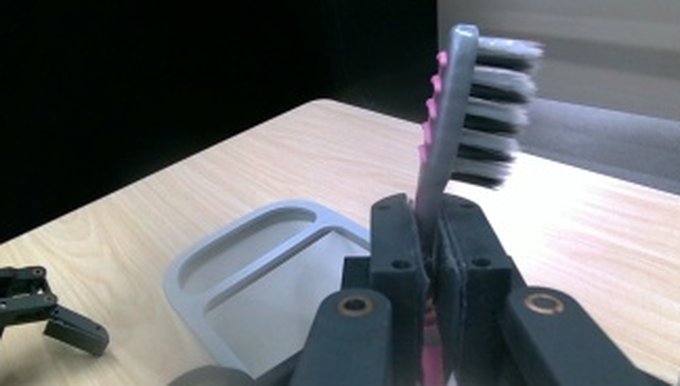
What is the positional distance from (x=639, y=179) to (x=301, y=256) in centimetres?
160.6

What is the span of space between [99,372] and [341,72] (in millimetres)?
1189

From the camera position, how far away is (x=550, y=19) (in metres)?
1.36

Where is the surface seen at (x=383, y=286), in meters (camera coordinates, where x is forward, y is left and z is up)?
(0.076, -0.007, -0.016)

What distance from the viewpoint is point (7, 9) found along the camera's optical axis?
93.0cm

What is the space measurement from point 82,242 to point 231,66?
862 mm

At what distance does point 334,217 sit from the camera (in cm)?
21.1

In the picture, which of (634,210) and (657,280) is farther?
(634,210)

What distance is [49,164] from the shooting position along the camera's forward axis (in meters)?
1.05

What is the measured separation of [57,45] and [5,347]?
82.6 cm

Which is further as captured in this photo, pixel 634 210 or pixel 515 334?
pixel 634 210

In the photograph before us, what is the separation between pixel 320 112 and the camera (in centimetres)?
63.4

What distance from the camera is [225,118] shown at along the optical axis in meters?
1.28

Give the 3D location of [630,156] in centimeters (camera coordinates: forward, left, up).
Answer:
(148.3, -100.1, 12.8)

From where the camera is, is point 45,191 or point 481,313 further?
point 45,191

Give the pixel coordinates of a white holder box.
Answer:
(255, 259)

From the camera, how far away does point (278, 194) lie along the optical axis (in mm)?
470

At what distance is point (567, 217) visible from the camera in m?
0.35
